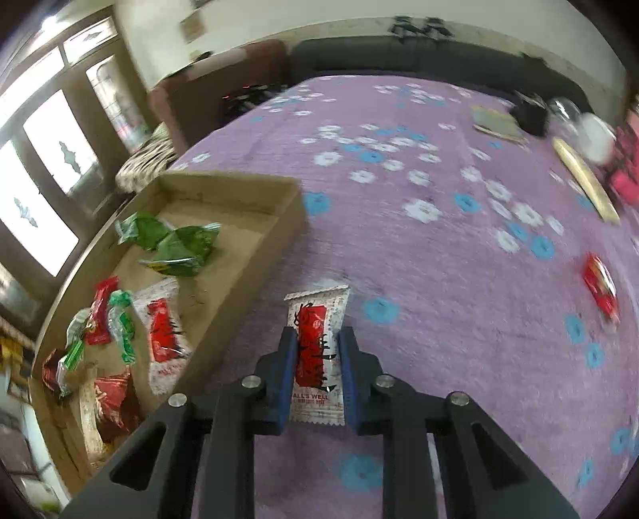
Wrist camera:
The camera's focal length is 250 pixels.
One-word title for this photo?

Sweets

Depth reading at point (353, 292)? Reply in plain English.

In this image, the depth of point (353, 292) is roughly 14.4 cm.

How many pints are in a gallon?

Eight pints

Depth of the red label at pixel (318, 331) from the viewer? Reply in plain English.

The distance from the camera to the red label at pixel (318, 331) is 11.5 cm.

How far would I have to move to get from the red label at pixel (318, 331) to point (338, 162) in a straight line? Reply in plain English.

Straight-line distance, the red label at pixel (318, 331) to point (338, 162): 17.3 cm.

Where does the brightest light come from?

The windows at left

So how far away from us is point (288, 411) in this picture? Reply in plain English.

The camera sees point (288, 411) at a depth of 7.2 cm.

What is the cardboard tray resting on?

A purple floral tablecloth

